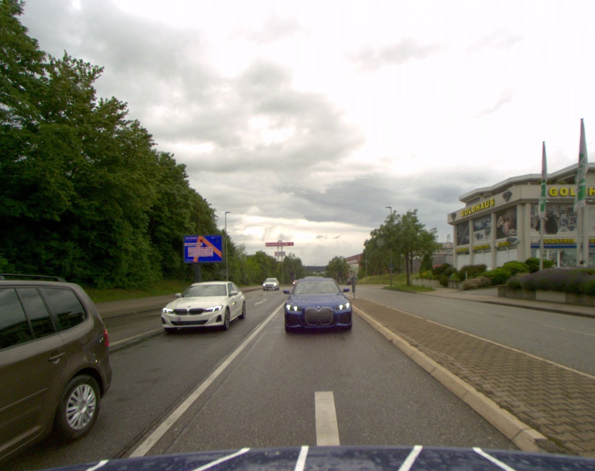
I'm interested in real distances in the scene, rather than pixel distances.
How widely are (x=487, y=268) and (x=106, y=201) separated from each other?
3552 cm

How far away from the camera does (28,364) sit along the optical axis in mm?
2749

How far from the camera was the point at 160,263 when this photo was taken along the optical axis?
34403 millimetres

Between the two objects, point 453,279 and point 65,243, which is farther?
point 453,279

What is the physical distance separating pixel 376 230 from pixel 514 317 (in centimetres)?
2794

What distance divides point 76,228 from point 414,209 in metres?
31.2

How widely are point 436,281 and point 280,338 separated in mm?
40116

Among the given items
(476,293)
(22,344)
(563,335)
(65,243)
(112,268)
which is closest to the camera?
(22,344)

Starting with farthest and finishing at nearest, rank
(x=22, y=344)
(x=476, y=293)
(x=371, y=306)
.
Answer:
(x=476, y=293)
(x=371, y=306)
(x=22, y=344)

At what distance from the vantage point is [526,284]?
17.8 metres

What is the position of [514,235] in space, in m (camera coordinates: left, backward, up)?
(-24.12, -36.90, -0.08)

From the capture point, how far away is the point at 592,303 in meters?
13.9

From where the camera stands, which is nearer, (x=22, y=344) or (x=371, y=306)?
(x=22, y=344)

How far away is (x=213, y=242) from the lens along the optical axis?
32755 mm

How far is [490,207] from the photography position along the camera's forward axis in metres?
40.5

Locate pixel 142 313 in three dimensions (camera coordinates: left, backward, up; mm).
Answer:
(7711, -16563, -3932)

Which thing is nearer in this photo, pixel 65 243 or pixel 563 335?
pixel 563 335

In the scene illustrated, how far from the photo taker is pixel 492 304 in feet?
57.0

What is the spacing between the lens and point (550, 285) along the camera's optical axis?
52.3ft

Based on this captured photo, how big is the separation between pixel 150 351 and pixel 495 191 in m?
48.1

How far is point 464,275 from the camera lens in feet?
117

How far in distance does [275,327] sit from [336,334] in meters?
2.61

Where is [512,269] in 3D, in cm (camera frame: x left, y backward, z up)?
(-1970, -2993, -314)
